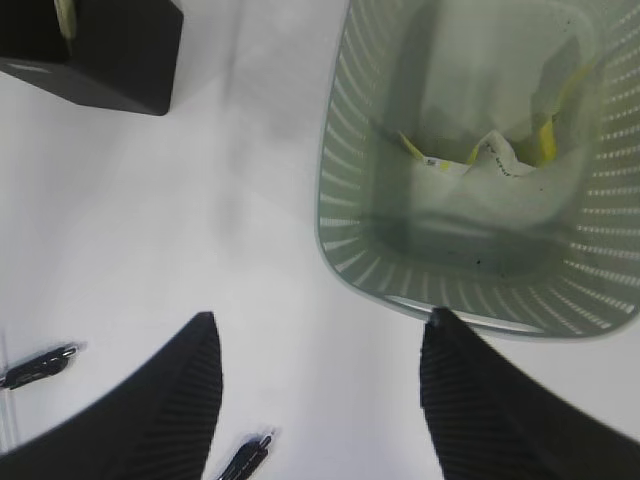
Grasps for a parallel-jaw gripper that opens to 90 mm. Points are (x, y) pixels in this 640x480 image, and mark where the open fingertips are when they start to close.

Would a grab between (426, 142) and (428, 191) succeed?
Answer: Yes

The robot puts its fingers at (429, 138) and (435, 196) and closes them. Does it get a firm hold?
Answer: Yes

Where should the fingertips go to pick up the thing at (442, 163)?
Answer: [[435, 130], [447, 205]]

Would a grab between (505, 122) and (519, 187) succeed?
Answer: Yes

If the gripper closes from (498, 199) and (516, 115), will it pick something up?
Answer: Yes

